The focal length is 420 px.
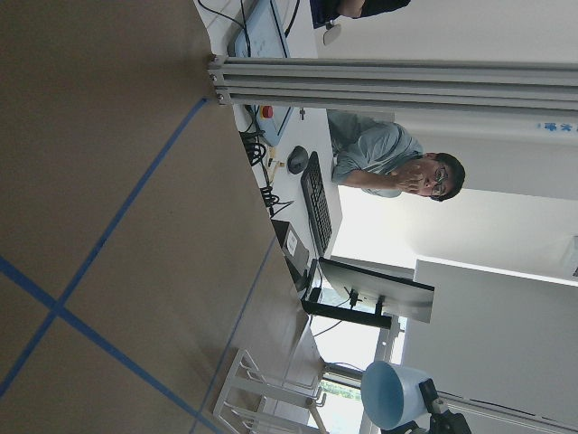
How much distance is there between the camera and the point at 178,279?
2.023ft

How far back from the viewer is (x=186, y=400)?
0.68 m

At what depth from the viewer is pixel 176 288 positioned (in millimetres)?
617

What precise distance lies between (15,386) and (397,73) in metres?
0.53

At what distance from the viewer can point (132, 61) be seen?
47.5 centimetres

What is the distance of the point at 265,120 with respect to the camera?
0.98 metres

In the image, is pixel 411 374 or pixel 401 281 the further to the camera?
pixel 401 281

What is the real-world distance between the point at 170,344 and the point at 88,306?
0.602ft

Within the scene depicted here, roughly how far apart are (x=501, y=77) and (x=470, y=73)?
3.3 cm

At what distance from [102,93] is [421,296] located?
95.8cm

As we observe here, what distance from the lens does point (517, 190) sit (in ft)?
7.34

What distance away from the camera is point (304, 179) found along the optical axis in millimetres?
1350

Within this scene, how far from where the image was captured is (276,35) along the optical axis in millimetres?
978

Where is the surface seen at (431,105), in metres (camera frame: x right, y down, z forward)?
(0.179, -0.144, 0.529)

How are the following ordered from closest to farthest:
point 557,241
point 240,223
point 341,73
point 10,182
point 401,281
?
point 10,182 < point 341,73 < point 240,223 < point 401,281 < point 557,241

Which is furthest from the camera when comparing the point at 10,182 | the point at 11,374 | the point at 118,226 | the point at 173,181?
the point at 173,181

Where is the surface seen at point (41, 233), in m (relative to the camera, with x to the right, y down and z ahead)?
(-0.235, 0.014, 0.397)

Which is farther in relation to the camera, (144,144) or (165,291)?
(165,291)

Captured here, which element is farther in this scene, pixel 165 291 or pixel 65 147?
pixel 165 291

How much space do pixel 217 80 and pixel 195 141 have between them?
95 mm

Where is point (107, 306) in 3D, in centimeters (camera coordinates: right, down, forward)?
(-21.3, 10.1, 49.0)

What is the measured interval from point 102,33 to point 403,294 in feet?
3.27

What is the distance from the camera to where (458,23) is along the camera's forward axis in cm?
230.8
